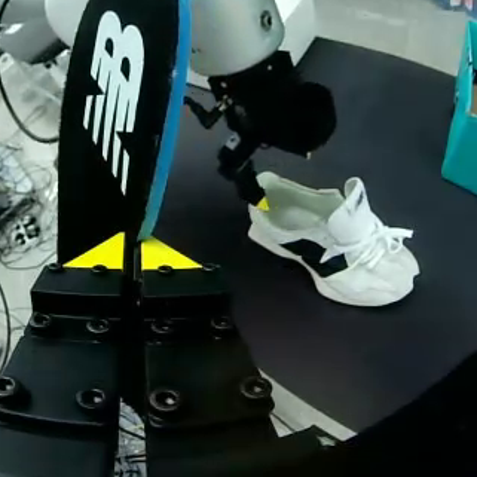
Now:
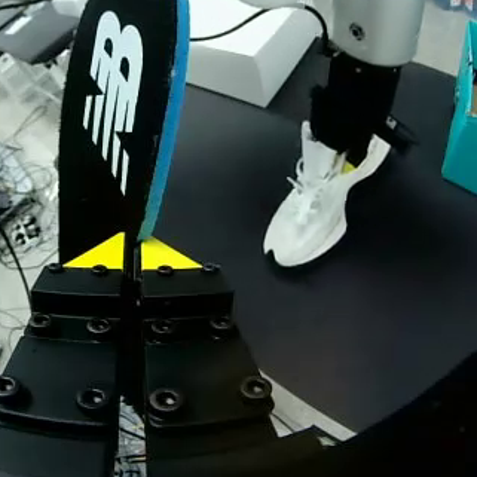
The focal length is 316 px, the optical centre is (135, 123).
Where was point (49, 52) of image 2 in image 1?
[49, 52]
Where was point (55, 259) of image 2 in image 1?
[55, 259]
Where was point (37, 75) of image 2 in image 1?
[37, 75]
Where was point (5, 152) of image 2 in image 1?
[4, 152]
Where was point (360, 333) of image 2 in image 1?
[359, 333]
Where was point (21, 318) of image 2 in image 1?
[21, 318]
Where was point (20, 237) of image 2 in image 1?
[19, 237]
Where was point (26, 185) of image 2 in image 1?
[25, 185]
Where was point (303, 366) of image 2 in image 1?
[303, 366]
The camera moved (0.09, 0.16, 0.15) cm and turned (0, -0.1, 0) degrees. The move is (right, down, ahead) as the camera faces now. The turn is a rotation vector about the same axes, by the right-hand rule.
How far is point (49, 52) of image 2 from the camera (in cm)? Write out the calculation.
Match in image 1: (49, 52)
Lens distortion: small
Corrected for the turn = (49, 52) rotated by (0, 0.1, 0) degrees = (50, 52)
Parallax in x = 50 - 49 = 1 px, too small to triangulate
Estimated depth ≈ 155.9 cm
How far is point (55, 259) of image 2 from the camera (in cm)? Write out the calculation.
Match in image 1: (55, 259)
Lens distortion: too large to triangulate
Estimated depth ≈ 153.2 cm
